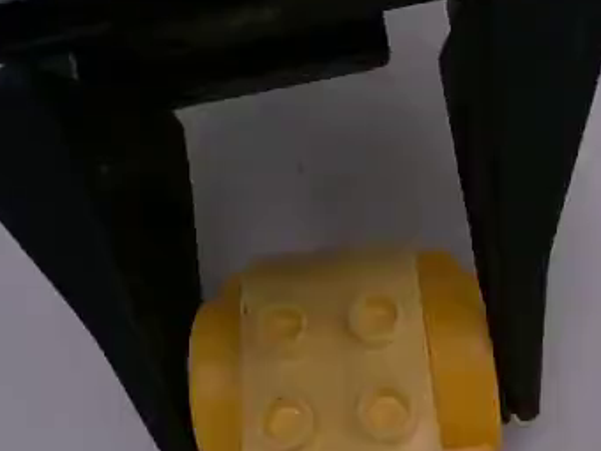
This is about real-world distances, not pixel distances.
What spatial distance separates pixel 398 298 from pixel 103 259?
47 mm

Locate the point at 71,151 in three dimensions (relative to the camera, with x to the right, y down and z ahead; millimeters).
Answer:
(-32, -10, 100)

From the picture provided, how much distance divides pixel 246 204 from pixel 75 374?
57 mm

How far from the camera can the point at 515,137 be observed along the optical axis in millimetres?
96

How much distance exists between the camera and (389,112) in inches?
7.13

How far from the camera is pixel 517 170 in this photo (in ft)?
0.32

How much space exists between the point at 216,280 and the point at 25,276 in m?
0.05

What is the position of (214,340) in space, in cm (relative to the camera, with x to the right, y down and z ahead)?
(-1.4, 2.0, 11.8)

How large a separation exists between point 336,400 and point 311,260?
1.00 inches

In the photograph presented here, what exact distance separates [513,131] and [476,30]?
0.01 m

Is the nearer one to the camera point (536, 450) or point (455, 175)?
point (536, 450)

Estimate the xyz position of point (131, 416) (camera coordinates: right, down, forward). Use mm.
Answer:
(-37, 42, 152)

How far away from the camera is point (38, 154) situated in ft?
0.33

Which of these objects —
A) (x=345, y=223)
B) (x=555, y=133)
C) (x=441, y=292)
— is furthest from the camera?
(x=345, y=223)

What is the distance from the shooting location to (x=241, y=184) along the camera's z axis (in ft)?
0.58

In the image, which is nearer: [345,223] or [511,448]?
[511,448]

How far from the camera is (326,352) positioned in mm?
112

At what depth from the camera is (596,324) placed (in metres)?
0.14

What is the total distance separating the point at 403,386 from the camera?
0.11 m

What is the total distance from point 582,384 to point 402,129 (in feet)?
0.25

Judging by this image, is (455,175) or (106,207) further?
(455,175)

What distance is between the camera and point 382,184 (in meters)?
0.17

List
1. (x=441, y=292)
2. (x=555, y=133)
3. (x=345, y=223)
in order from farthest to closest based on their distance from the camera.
1. (x=345, y=223)
2. (x=441, y=292)
3. (x=555, y=133)
